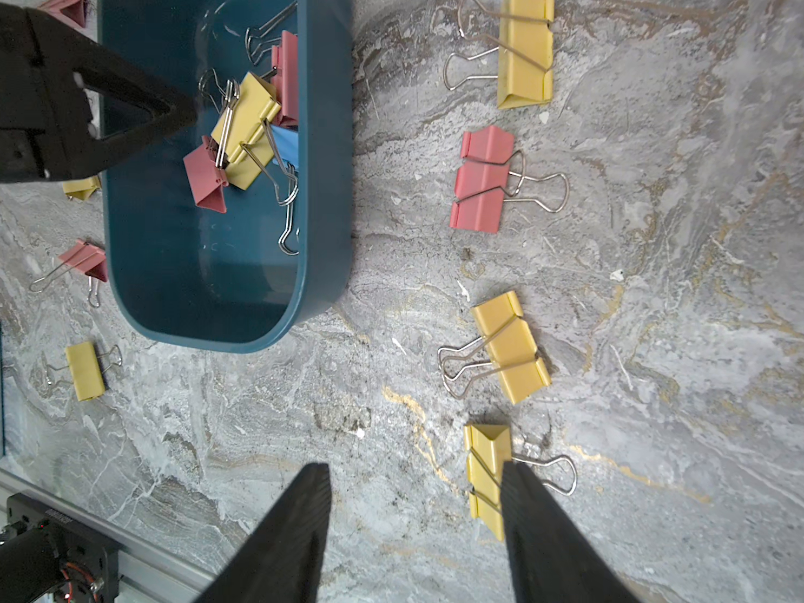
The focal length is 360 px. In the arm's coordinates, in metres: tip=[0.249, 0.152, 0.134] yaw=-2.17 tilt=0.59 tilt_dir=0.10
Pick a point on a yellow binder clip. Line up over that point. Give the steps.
Yellow binder clip: at (506, 338)
Spot straight below the gripper: (497, 374)
Gap right in the picture ≈ 0.004 m
Gap up in the picture ≈ 0.017 m
Picture right, in the arm's axes = (cos(yaw), sin(yaw)) = (cos(-2.17), sin(-2.17)) = (-0.564, -0.826)
Picture up, in the arm's axes = (-sin(yaw), cos(yaw)) = (0.826, -0.564)
Move = gap right × picture right + gap up × picture up = 0.004 × (-0.564, -0.826) + 0.017 × (0.826, -0.564) = (0.012, -0.013) m
New position = tip + move = (0.249, 0.152) + (0.012, -0.013) = (0.261, 0.139) m
Distance to move = √(0.012² + (-0.013)²) = 0.018 m
Lined up before moving (within 0.02 m)? 0.018 < 0.02, so yes
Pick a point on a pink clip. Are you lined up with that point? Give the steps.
Pink clip: at (206, 178)
Spot straight below the gripper: (497, 374)
Gap right in the picture ≈ -0.210 m
Gap up in the picture ≈ 0.110 m
Picture right, in the arm's axes = (cos(yaw), sin(yaw)) = (cos(-2.17), sin(-2.17)) = (-0.564, -0.826)
Picture up, in the arm's axes = (-sin(yaw), cos(yaw)) = (0.826, -0.564)
Move = gap right × picture right + gap up × picture up = -0.210 × (-0.564, -0.826) + 0.110 × (0.826, -0.564) = (0.209, 0.111) m
New position = tip + move = (0.249, 0.152) + (0.209, 0.111) = (0.458, 0.263) m
Distance to move = √(0.209² + 0.111²) = 0.237 m
Lined up (within 0.02 m)? 0.237 ≥ 0.02, so no
